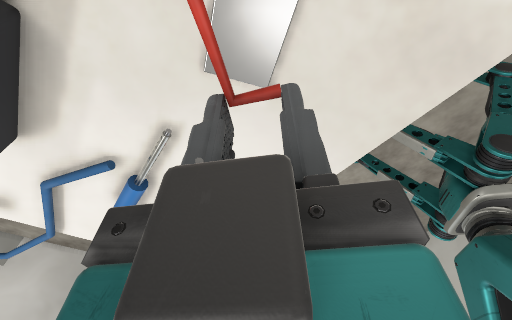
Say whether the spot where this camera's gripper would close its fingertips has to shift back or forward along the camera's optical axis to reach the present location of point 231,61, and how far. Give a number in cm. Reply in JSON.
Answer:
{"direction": "forward", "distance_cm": 18.9}

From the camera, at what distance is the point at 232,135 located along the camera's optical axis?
154 millimetres

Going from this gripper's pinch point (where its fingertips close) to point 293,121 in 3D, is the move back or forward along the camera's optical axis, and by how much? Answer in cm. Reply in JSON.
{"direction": "back", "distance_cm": 3.9}

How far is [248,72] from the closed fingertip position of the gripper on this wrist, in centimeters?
22.3

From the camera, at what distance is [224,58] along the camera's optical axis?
341 mm

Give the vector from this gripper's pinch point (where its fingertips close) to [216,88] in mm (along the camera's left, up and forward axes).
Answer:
(62, 80, 228)

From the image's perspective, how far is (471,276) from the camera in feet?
1.84

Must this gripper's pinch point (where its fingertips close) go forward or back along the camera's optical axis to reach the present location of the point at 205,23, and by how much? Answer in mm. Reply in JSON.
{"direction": "back", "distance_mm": 41}

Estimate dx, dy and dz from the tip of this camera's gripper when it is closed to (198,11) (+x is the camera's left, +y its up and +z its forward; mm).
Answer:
(26, 34, -45)

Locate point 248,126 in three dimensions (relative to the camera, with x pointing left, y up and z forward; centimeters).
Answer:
(1.4, 6.0, 43.6)

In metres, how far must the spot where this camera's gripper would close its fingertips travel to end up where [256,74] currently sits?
0.22

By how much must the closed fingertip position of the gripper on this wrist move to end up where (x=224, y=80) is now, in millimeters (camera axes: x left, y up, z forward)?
(17, 11, -22)

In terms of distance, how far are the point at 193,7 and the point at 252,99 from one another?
2.10 inches

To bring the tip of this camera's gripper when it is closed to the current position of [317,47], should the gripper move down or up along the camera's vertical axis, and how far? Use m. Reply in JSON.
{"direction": "up", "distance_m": 0.124}

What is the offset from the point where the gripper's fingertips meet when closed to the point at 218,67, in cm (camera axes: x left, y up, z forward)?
(2.0, 1.6, -2.7)

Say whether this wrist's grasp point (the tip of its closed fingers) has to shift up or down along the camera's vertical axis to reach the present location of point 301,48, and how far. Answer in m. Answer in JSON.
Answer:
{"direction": "up", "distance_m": 0.123}

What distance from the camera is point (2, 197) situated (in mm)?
591

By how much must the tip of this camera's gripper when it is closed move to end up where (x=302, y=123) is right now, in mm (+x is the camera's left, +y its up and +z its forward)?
(-22, -16, -42)
